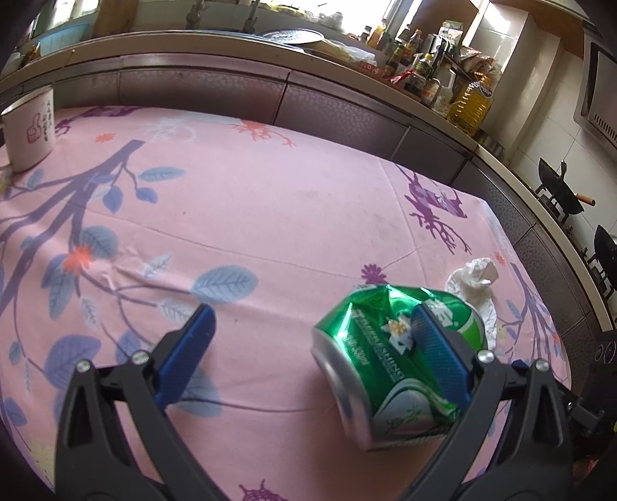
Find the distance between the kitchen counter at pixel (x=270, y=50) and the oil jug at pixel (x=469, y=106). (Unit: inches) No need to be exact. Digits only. 38
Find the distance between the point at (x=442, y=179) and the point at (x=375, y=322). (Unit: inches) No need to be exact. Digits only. 36
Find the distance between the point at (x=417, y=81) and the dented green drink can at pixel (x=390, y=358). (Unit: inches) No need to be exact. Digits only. 45
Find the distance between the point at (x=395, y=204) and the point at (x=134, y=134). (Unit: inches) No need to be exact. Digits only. 14
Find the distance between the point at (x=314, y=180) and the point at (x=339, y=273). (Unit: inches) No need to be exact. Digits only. 5
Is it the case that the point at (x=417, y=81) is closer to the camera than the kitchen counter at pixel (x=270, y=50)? no
